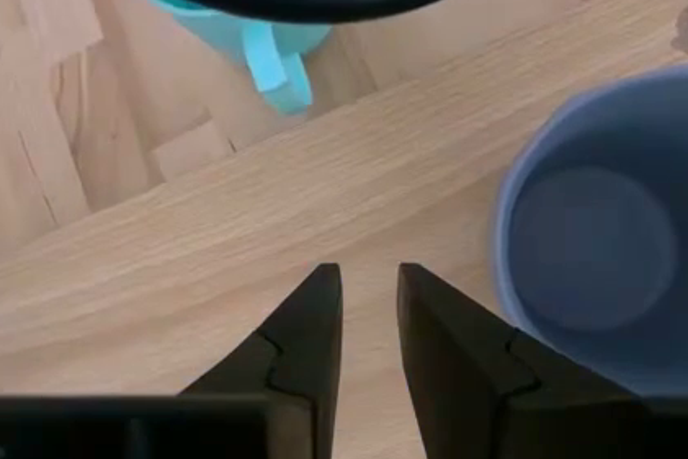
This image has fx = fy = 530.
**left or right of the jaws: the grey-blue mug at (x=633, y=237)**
Right

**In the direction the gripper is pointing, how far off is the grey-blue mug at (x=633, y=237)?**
About 9 cm

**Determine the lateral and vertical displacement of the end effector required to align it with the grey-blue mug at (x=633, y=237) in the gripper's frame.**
11 cm right, 3 cm down

